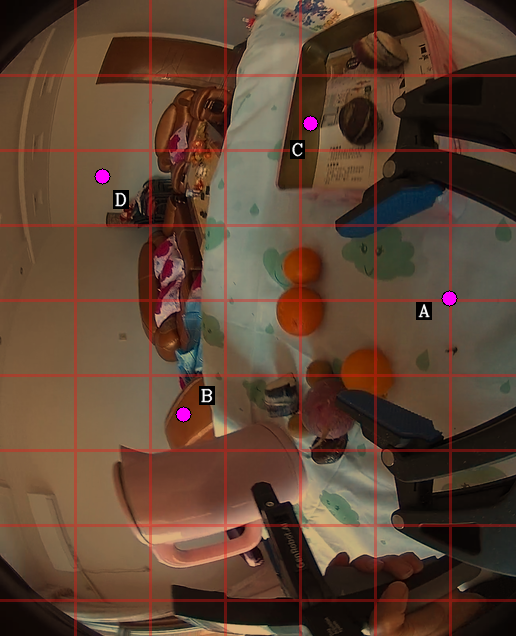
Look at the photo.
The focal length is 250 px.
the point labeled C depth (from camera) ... 7.4in
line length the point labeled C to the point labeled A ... 8.2in
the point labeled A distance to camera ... 4.9in
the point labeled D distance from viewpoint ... 112.6in
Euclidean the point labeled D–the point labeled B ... 162.5in
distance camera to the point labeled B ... 45.5in
